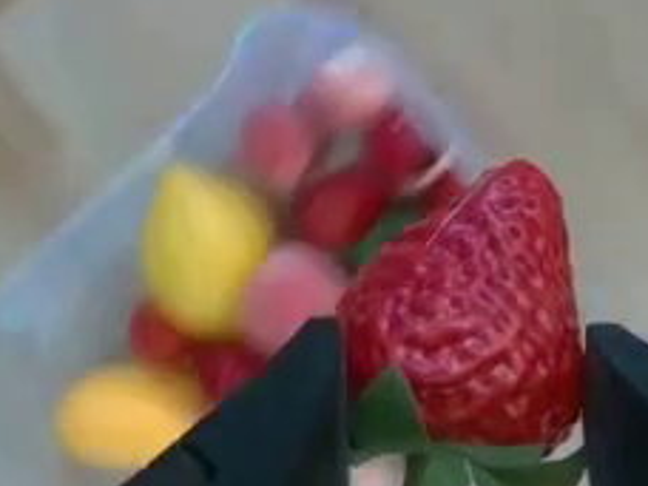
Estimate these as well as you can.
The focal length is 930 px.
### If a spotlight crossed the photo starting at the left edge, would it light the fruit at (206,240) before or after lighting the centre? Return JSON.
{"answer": "before"}

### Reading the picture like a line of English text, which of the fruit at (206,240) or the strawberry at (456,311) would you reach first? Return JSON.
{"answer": "the fruit"}

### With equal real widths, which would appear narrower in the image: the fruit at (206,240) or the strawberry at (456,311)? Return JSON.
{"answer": "the fruit"}

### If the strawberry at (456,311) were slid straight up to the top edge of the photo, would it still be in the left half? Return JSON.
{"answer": "no"}

